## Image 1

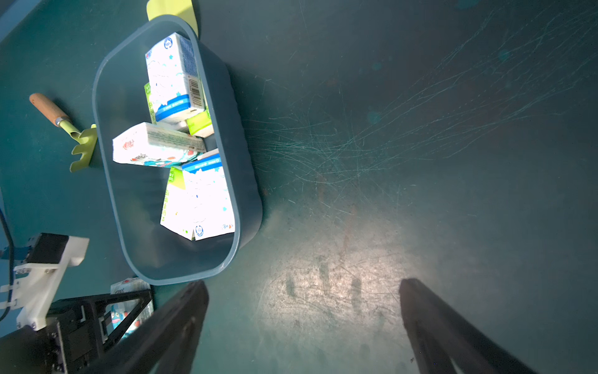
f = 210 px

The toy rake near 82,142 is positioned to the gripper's left.
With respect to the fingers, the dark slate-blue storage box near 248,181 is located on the left.
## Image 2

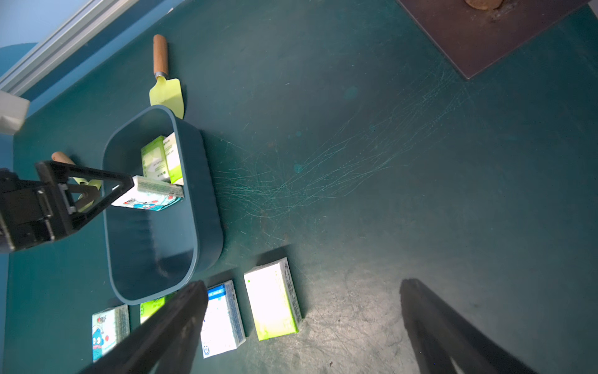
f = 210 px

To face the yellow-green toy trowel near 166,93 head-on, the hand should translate 10 inches left and 2 inches up.
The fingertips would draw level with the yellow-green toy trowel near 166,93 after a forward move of 14 inches.
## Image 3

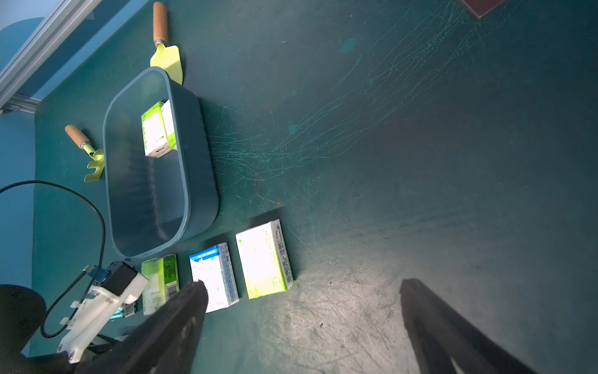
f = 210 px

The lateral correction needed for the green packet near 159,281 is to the left.
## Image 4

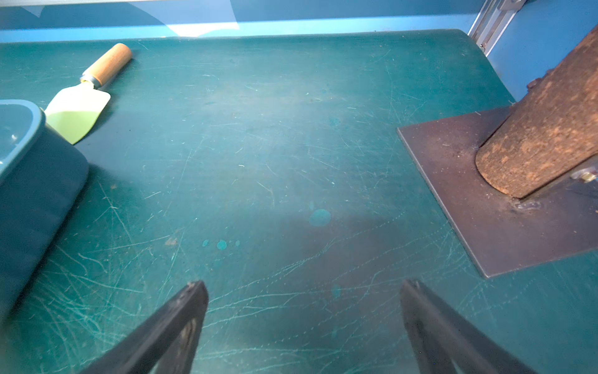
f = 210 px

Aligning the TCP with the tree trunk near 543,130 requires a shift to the right.
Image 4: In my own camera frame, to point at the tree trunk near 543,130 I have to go up.
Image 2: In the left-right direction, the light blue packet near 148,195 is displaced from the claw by 9 inches left.
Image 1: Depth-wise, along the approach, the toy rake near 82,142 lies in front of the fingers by 10 inches.
